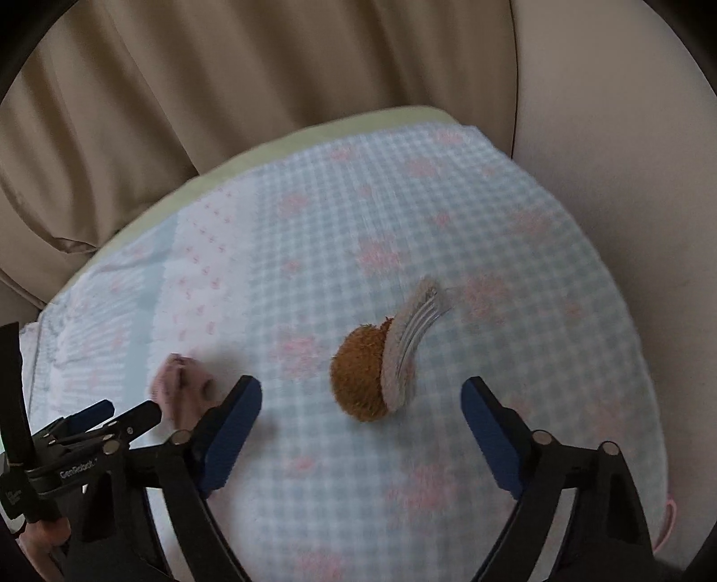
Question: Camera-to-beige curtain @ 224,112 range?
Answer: 44 cm

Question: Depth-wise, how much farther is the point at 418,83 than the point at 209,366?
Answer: 19 cm

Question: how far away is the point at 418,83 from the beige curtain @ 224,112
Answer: 43 cm

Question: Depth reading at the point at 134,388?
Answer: 26 cm

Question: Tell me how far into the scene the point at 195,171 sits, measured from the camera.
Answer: 55 cm

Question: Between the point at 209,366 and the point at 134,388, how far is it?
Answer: 15 cm

